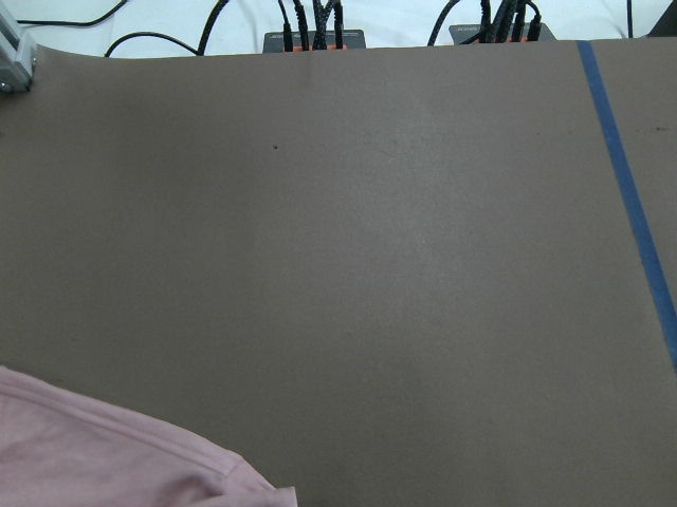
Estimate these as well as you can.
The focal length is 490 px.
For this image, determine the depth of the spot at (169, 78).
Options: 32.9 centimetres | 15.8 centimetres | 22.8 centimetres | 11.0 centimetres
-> 32.9 centimetres
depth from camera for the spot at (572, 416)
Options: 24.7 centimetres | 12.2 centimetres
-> 24.7 centimetres
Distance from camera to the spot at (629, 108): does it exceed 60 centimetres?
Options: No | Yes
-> No
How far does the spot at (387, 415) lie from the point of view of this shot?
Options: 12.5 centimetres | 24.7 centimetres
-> 24.7 centimetres
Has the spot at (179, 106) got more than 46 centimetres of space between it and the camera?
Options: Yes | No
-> No
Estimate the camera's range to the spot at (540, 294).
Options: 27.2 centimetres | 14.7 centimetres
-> 27.2 centimetres
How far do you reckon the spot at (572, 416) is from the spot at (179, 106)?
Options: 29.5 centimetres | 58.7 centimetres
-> 29.5 centimetres
